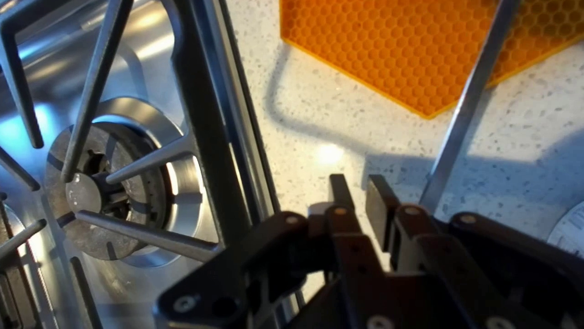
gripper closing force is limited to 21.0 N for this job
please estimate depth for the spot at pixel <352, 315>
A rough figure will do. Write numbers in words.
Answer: Seven centimetres.
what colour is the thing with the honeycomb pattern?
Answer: orange
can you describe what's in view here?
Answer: a stainless steel gas stove with dark metal grates and a burner is on the left, next to a pale speckled countertop. an orange honeycomb-textured mat lies on the counter near the top, with a long thin metal piece crossing over it. a black gripper reaches in from the bottom.
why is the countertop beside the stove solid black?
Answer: it isn't black, it's a pale speckled countertop.
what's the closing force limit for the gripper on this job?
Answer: the closing force limit is 21.0 N.
